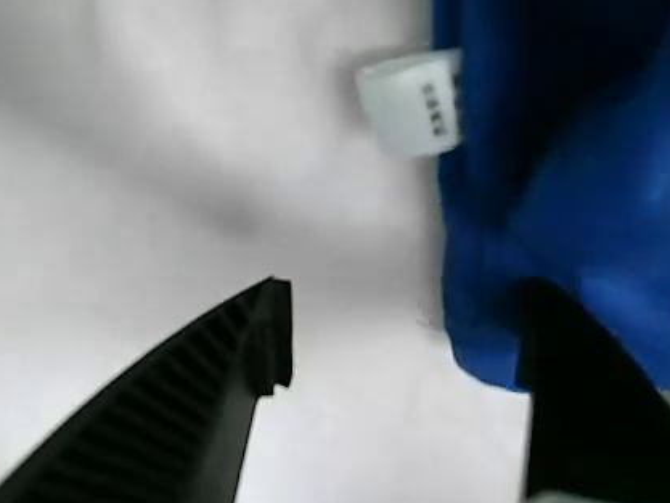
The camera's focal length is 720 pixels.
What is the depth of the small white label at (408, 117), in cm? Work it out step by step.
Physical size ≈ 1.9 cm
Endpoints: (407, 55), (409, 157)
Size in pixels = √((409 - 407)² + (157 - 55)²) = 102 px
Depth = focal length × physical size / size in pixels = 720 × 1.9 / 102 = 13.4 cm
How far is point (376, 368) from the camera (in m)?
0.18
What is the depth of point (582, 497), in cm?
8.0
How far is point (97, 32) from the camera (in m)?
0.13
